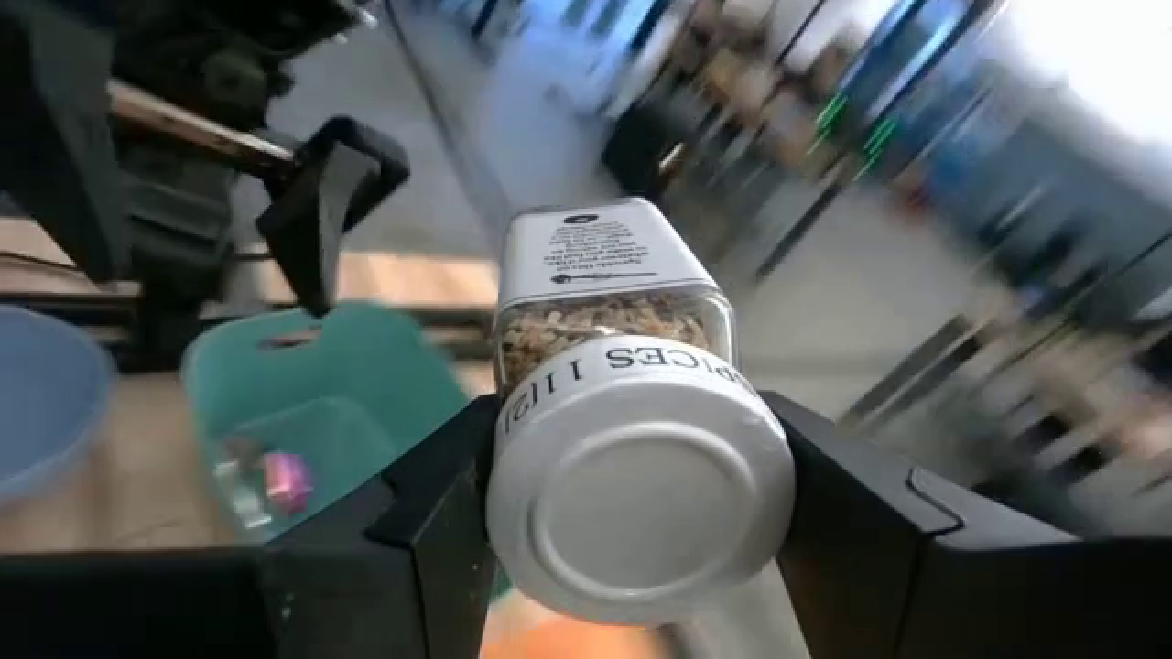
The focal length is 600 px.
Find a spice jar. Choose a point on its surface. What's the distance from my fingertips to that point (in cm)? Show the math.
Where the fingertips would meet: pixel (642, 427), depth: about 10.9 cm
Spice jar: pixel (641, 484), depth: about 8.4 cm
Ahead = object depth - fingertip depth = 8.4 - 10.9 = -2.5 cm
Right of the fingertips: about -0.2 cm
Down from the fingertips: about 0.4 cm
Straight-line distance = sqrt(ahead^2 + right^2 + down^2) = sqrt((-2.5)^2 + (-0.2)^2 + 0.4^2) = 2.5 cm
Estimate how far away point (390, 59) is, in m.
3.436
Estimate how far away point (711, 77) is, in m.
3.532
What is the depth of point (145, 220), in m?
0.422
